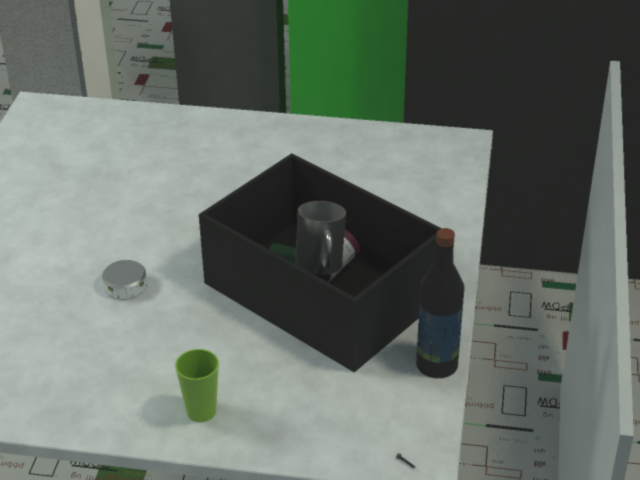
Input: What depth does the camera see the spot at pixel (121, 264) at in centimetres? Round it. Don't use digits.
Output: two hundred fifty-one centimetres
Input: how far away is the cup at (198, 383) from the camera in this shot
Answer in centimetres. Round it. Don't use digits.
Output: two hundred sixteen centimetres
Input: Now find how far the cup at (198, 383) is from the mug at (320, 237). Answer in centimetres. Round it. Don't use digits.
Output: thirty-seven centimetres
Input: Please compute the straight-line distance between the bottle at (440, 312) and the can at (124, 279). Answer in centimetres. Round it. Don't use digits.
Output: sixty-four centimetres
Input: Is the can at (124, 279) more than 600 centimetres from where the picture was taken? Yes or no?
Output: no
Input: If I drew a straight line from the spot at pixel (188, 241) to the spot at pixel (241, 283), how long would it be in centimetres? Round it. Don't use digits.
Output: twenty-four centimetres
Input: I need to know if the bottle at (440, 312) is closer than 100 centimetres to the camera. Yes or no?
Output: no
